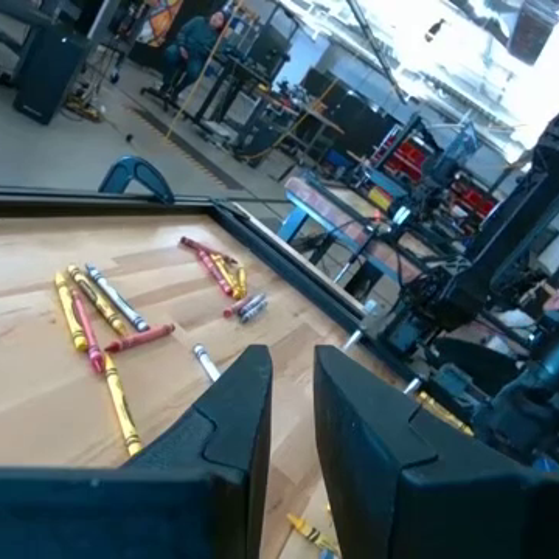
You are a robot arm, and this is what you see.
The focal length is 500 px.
### Turning the picture 90 degrees anticlockwise into portrait, which half would hold the grey crayon located at (97, 277), the top or bottom?
Options: bottom | top
bottom

### Would the test x < width / 2 evaluate to true for the grey crayon located at (97, 277)?
Options: yes | no
yes

### To bring the yellow crayon located at (79, 339) and the gripper together by moving only the gripper, which way should it go in the camera view: left or right?
Options: left | right
left

